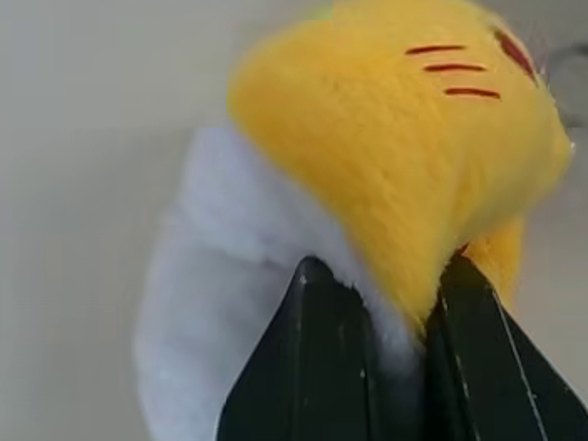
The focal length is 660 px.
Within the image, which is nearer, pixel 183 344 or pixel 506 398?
pixel 506 398

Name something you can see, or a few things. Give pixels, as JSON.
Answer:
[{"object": "key ring", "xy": [582, 84]}]

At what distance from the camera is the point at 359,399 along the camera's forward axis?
63mm

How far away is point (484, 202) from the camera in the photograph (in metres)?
0.08

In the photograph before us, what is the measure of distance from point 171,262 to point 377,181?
0.163ft

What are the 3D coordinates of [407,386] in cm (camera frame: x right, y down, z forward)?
(1.2, 1.8, 7.0)

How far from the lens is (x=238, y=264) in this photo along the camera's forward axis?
0.10 metres

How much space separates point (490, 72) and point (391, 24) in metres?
0.01

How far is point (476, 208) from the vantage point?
83mm

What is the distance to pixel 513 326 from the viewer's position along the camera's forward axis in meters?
0.07

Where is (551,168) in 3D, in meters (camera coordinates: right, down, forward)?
(0.041, -0.008, 0.103)

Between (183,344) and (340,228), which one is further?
(183,344)

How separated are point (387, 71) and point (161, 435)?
0.07 m

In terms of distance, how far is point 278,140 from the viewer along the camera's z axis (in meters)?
0.08

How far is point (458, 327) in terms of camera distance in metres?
0.07

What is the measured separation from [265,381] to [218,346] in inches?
1.43

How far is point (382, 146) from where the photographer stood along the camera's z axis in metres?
0.08
